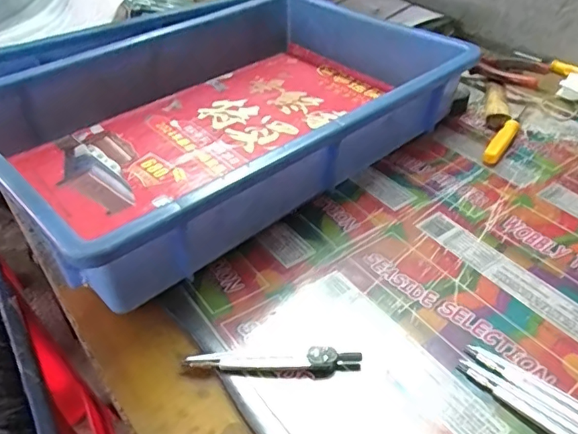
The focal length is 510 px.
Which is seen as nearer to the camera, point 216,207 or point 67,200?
point 216,207

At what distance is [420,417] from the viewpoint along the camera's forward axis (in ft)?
0.97

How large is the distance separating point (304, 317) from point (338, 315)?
2.4 centimetres

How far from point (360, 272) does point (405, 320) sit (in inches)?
2.04

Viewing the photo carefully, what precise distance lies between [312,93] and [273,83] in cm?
5.2

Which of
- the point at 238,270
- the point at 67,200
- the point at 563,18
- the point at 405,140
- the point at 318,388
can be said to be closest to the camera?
the point at 318,388

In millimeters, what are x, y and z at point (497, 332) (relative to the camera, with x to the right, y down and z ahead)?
(139, 77, 342)

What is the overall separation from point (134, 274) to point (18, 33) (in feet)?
1.87

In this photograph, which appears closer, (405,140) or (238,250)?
(238,250)

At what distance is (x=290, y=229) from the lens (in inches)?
16.52

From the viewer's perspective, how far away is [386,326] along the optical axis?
0.34 metres

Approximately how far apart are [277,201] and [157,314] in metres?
0.12

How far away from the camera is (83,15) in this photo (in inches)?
30.45

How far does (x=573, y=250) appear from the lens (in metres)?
0.40

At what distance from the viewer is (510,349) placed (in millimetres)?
331

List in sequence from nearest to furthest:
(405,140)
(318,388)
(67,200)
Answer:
(318,388)
(67,200)
(405,140)

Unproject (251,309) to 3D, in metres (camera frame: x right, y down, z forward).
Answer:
(-0.026, 0.066, 0.361)

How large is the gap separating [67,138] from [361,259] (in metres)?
0.33

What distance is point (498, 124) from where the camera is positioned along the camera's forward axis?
1.752 feet

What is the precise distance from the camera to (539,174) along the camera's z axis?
476 millimetres

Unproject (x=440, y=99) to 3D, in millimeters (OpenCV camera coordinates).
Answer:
(146, -113, 491)

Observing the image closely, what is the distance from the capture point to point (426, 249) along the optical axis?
0.40 metres

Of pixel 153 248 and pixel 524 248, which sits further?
pixel 524 248
